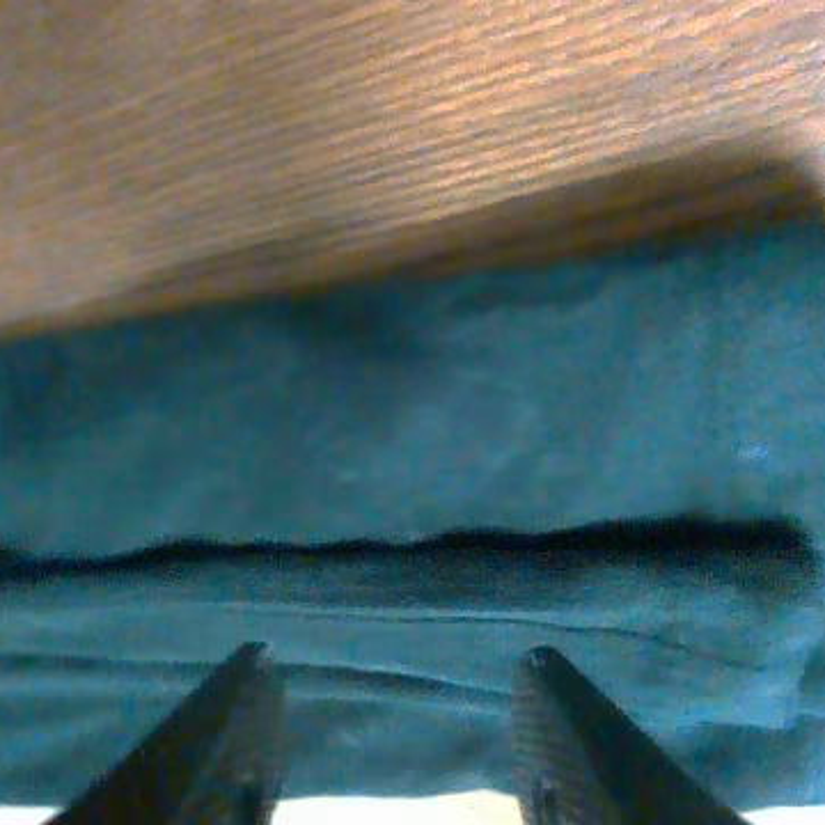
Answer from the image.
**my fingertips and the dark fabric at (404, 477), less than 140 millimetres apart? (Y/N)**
Y

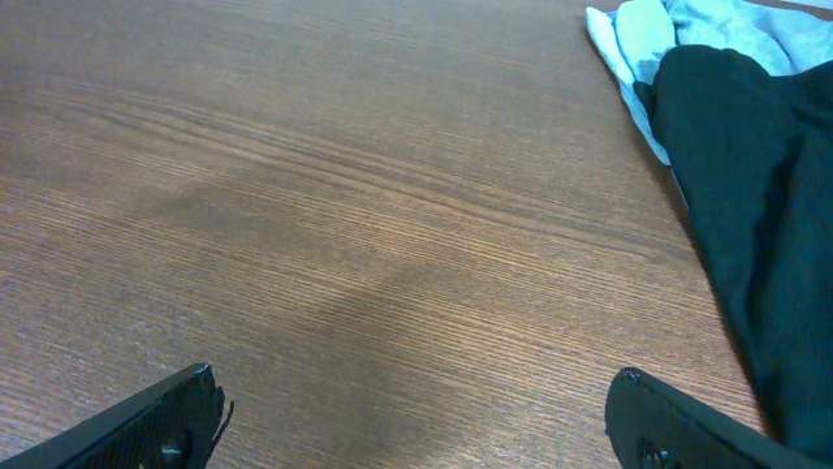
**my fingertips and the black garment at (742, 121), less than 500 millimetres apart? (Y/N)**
Y

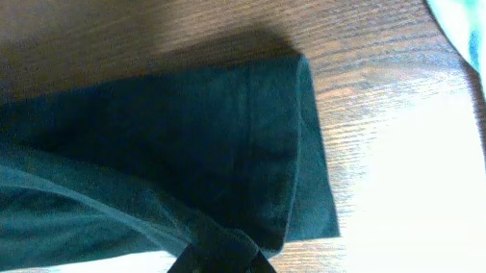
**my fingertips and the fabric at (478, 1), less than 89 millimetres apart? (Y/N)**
N

